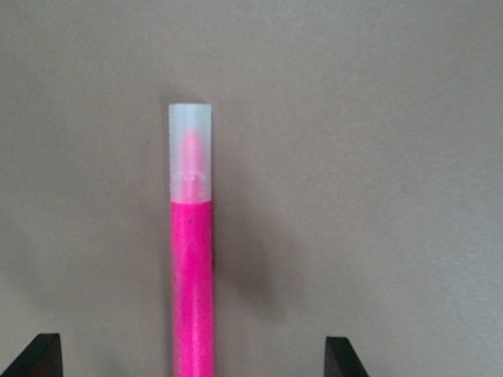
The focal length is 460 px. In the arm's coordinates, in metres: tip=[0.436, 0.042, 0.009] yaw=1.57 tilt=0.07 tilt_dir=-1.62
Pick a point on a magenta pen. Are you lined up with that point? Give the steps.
Magenta pen: pixel (192, 298)
Where the gripper would land: (201, 341)
Gap right in the image ~ -0.002 m
Gap up in the image ~ 0.017 m
Image right, in the arm's axes = (cos(yaw), sin(yaw)) = (cos(1.57), sin(1.57)) = (0.001, 1.000)
Image up, in the arm's axes = (-sin(yaw), cos(yaw)) = (-1.000, 0.001)
Move = gap right * image right + gap up * image up = -0.002 * (0.001, 1.000) + 0.017 * (-1.000, 0.001) = (-0.017, -0.002) m
Goal = tip + move = (0.436, 0.042) + (-0.017, -0.002) = (0.419, 0.040) m
Distance to move = sqrt((-0.017)**2 + (-0.002)**2) = 0.017 m
Lined up (within 0.02 m)? 0.017 < 0.02, so yes
